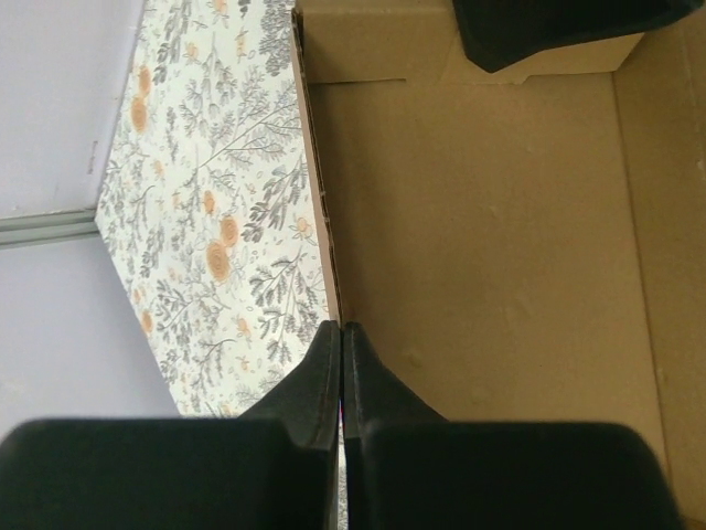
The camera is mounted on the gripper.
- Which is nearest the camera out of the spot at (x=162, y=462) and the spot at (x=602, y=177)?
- The spot at (x=162, y=462), I think.
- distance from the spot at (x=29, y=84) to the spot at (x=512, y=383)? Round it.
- approx 57 centimetres
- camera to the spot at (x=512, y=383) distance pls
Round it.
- 18 centimetres or so.
